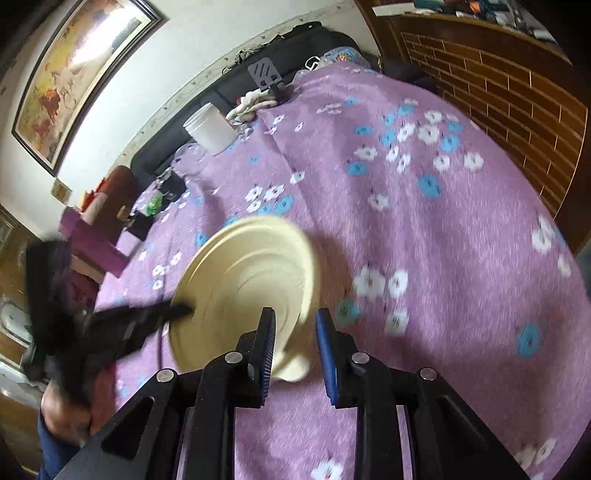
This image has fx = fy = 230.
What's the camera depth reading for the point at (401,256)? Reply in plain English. Maybe 15.3 cm.
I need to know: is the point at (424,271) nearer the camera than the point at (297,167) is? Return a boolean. true
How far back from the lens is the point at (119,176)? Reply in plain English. Somewhere near 144.9 cm.
